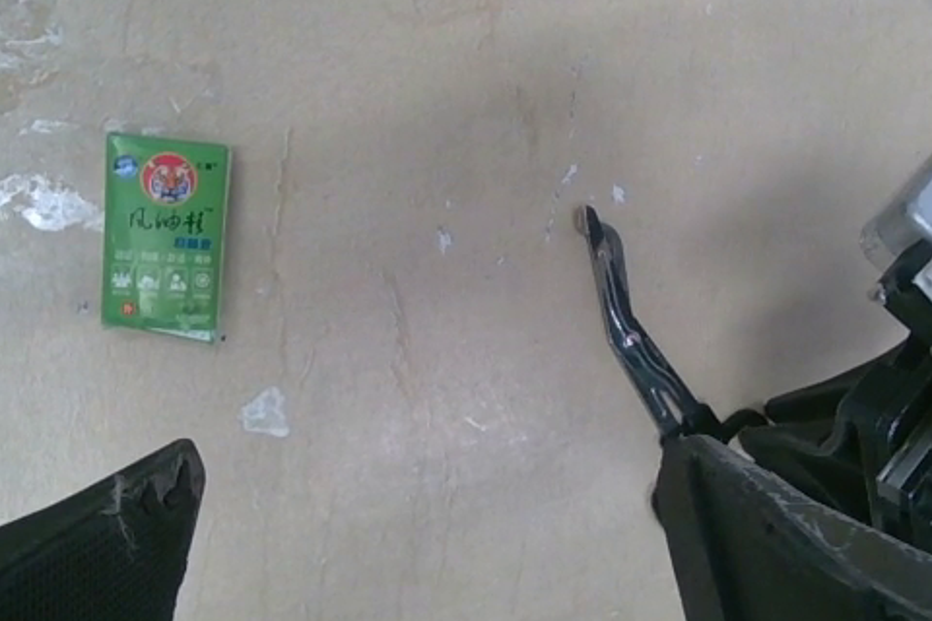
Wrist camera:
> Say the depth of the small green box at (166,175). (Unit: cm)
24.3
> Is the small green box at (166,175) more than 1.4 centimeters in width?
Yes.
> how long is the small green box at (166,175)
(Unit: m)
0.056
